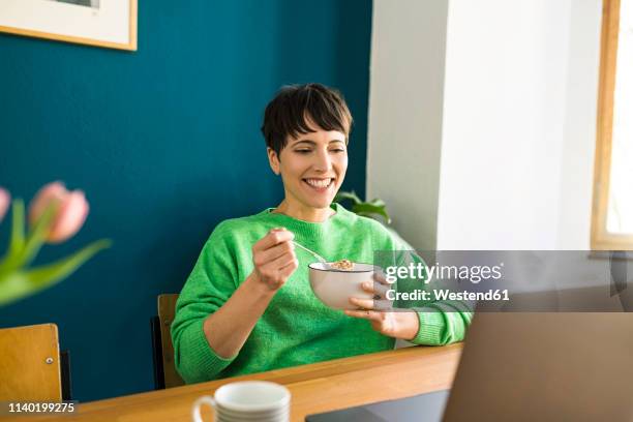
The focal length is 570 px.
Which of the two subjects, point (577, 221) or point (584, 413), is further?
point (577, 221)

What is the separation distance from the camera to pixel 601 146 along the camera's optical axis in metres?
2.47

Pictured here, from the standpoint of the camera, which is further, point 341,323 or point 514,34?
point 514,34

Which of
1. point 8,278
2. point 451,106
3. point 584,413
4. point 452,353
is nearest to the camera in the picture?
point 8,278

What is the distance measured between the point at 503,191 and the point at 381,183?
1.56 ft

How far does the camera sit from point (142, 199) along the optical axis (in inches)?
69.2

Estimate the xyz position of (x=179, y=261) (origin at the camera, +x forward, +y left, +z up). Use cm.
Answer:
(183, 44, -16)

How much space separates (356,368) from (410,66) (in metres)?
1.37

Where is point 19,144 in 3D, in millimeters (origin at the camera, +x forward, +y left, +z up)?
(1576, 828, 186)

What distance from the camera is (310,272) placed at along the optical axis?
1.00 meters

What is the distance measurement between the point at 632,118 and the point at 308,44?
1.44m

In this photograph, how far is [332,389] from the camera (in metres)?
0.94

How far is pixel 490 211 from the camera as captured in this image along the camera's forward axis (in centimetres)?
217

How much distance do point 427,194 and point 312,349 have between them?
96 cm

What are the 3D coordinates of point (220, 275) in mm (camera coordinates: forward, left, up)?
(1231, 208, -141)

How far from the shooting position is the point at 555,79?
2.36 m

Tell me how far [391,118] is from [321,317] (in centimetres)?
111

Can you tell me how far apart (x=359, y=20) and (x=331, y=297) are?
60.1 inches

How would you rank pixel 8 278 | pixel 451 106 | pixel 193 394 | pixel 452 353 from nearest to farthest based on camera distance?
pixel 8 278 < pixel 193 394 < pixel 452 353 < pixel 451 106

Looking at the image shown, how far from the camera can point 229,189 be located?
1918 millimetres

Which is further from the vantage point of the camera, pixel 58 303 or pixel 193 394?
pixel 58 303

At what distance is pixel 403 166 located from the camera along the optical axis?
7.02 feet

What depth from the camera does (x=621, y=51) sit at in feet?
7.96
